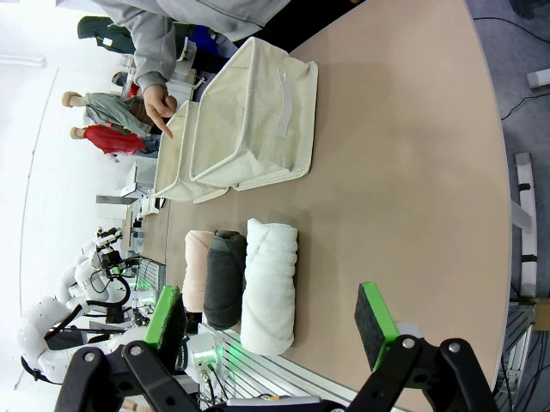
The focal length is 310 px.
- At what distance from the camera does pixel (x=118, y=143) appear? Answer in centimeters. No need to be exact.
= 330
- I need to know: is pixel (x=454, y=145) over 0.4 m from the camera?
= No.
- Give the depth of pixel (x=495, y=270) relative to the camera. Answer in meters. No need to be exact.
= 0.24
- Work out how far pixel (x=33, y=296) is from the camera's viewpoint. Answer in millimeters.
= 3487
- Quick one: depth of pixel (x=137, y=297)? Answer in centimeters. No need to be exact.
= 236
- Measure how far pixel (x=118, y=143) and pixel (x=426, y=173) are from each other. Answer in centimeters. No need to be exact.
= 368
